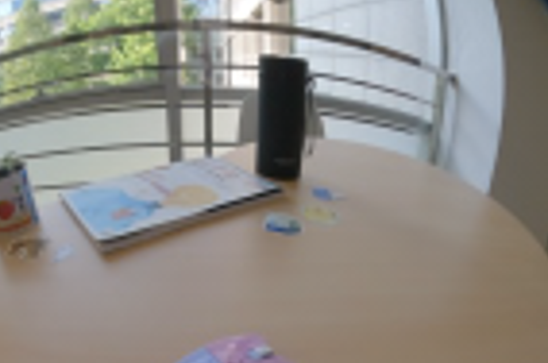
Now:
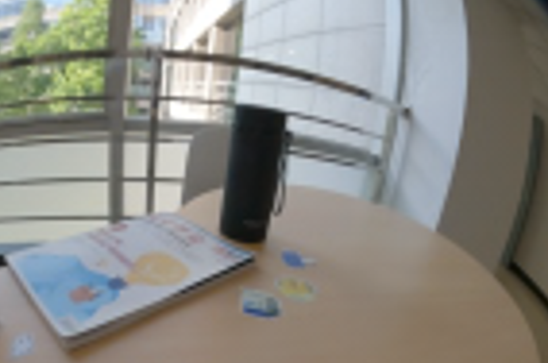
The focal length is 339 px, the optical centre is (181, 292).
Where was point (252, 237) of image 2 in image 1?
[285, 175]
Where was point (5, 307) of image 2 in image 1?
[54, 226]
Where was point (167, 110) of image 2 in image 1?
[221, 78]
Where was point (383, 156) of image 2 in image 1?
[434, 122]
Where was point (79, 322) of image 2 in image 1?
[115, 231]
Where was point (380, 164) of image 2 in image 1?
[431, 130]
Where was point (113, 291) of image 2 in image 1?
[149, 210]
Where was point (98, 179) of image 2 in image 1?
[158, 144]
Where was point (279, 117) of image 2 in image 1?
[300, 65]
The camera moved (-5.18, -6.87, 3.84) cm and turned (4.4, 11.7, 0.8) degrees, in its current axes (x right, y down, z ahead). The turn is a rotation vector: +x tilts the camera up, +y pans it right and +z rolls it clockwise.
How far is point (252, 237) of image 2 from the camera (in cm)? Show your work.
In image 1: (285, 175)
Lens distortion: too large to triangulate
Depth by eye ≈ 51.9 cm
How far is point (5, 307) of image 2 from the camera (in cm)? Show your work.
In image 1: (54, 226)
Lens distortion: too large to triangulate
Depth by eye ≈ 34.8 cm
